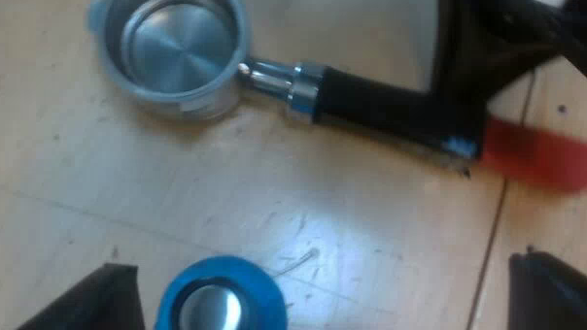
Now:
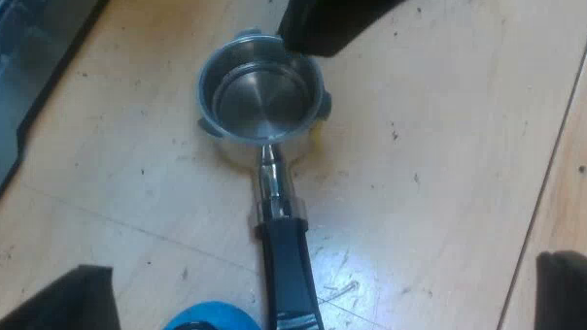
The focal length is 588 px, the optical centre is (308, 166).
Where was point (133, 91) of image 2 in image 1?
[41, 42]
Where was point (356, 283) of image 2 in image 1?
[315, 251]
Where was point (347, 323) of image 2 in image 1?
[307, 297]
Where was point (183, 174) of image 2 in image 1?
[106, 137]
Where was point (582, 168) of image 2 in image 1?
[562, 107]
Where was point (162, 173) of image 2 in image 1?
[81, 137]
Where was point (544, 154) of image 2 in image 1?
[520, 94]
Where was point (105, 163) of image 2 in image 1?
[11, 129]
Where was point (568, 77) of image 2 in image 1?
hidden
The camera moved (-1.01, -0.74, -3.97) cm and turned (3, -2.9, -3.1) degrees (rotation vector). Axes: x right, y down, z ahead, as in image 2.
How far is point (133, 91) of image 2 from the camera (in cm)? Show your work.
Same point in image 1: (41, 42)
Lens distortion: small
Corrected for the turn = (41, 42) rotated by (-3, 2.9, 3.1) degrees = (85, 63)
Disparity in x = 85 - 133 = -48 px
Pixels from centre = 85 - 308 = -223 px
Depth = (focal length * move right - pixels from centre * move ahead) / disparity = (588 * (-1.01) - (-223) * (-3.97)) / (-48) = (-593.88 - 885.31) / (-48) = -1479.19 / (-48) = 30.8 cm
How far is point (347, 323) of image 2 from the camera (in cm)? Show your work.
Same point in image 1: (307, 297)
Lens distortion: small
Corrected for the turn = (307, 297) rotated by (-3, 2.9, 3.1) degrees = (329, 330)
Disparity in x = 329 - 347 = -18 px
Pixels from centre = 329 - 308 = 21 px
Depth = (focal length * move right - pixels from centre * move ahead) / disparity = (588 * (-1.01) - 21 * (-3.97)) / (-18) = (-593.88 - (-83.37)) / (-18) = -510.51 / (-18) = 28.4 cm
